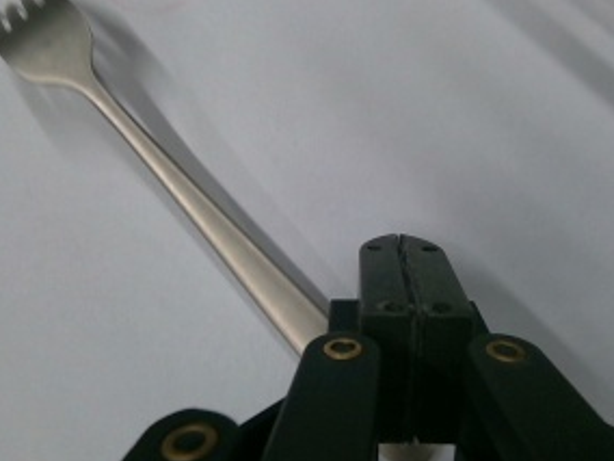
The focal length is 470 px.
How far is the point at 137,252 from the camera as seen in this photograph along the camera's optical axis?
0.135m

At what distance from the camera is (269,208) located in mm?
130

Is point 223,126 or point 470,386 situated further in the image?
point 223,126

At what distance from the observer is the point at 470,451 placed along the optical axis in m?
0.069

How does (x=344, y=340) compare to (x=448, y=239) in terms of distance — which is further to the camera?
(x=448, y=239)

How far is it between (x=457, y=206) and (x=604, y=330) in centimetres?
4.6

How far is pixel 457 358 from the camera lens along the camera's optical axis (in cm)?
7.3

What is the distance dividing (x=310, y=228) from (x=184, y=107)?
0.180ft

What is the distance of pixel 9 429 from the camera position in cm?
12.9

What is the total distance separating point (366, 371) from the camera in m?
0.065

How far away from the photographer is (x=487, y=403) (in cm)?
6.0

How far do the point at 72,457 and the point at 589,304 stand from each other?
0.134 meters

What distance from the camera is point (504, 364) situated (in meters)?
0.064

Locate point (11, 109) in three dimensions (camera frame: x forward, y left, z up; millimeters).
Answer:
(157, 92, 38)

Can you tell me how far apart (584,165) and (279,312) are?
8.7 centimetres

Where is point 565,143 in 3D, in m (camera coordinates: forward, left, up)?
(0.118, -0.068, 0.023)

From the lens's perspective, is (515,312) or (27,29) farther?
(27,29)

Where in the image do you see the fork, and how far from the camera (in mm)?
[206,221], 132 mm
